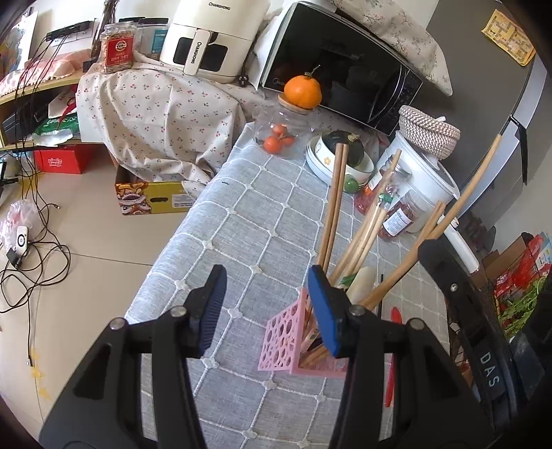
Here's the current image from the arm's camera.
Tell me if the spot at [269, 259] is farther away than the spot at [283, 212]. Write 1 for yes and 0 for no.
0
Report the point-to-point distance between the spot at [285, 393] and the spot at [265, 37]. (Unit: m)
They're about 0.690 metres apart.
Are the camera and the spot at [180, 273] more than 0.4 metres apart? Write 1 for yes and 0 for no.
0
How far from the spot at [269, 259] is the spot at [199, 166] in m?
About 0.396 metres, straight-line.
Estimate depth: the spot at [285, 393]. (Unit: m)
Roughly 0.182 metres from the viewpoint.
Camera-to-spot at [199, 166] range in m?
About 0.576 metres.
